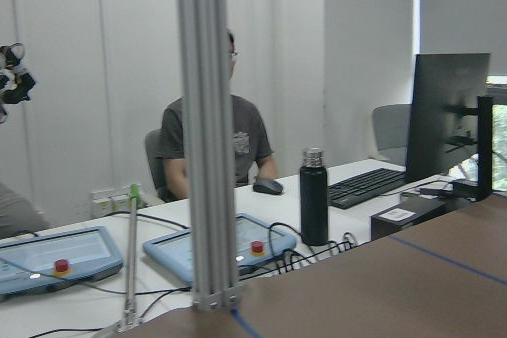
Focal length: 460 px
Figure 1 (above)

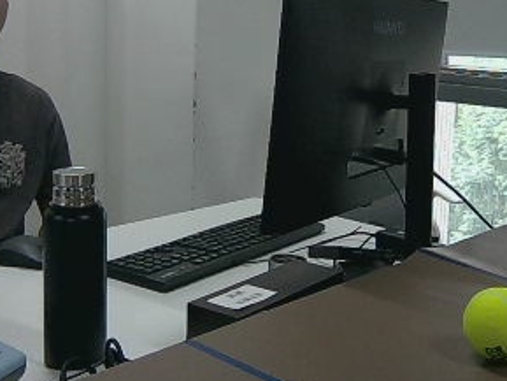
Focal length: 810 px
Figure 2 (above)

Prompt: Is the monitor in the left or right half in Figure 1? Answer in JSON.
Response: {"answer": "right"}

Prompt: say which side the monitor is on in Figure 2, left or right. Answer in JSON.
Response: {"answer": "right"}

